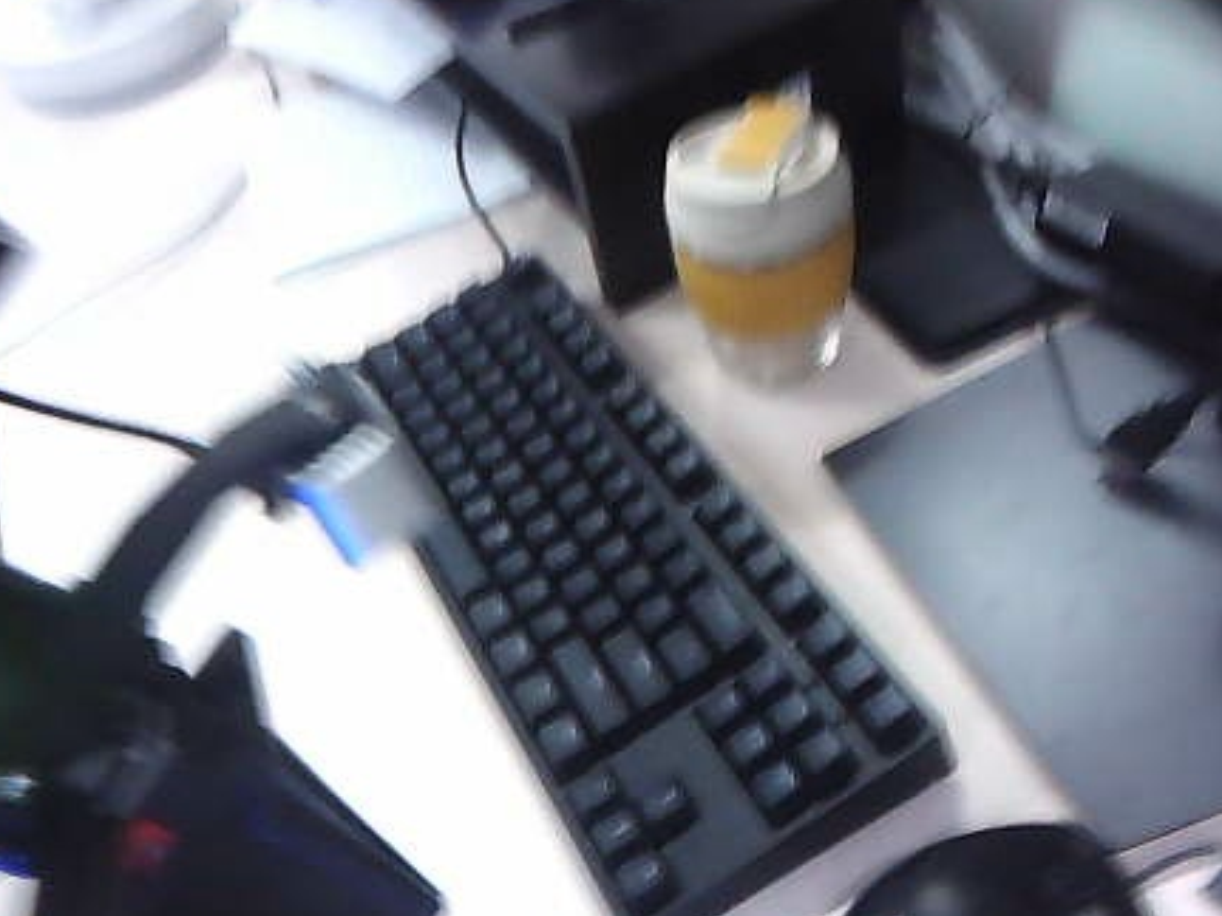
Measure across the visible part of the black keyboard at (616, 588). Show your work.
Real size ~ 13.2 cm
Edge pixels: (482, 672), (750, 506)
Size in pixels = sqrt((750 - 482)**2 + (672 - 506)**2) = 315 px
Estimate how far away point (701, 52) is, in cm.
64.7
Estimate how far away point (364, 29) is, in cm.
88.0
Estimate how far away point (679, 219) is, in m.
0.588
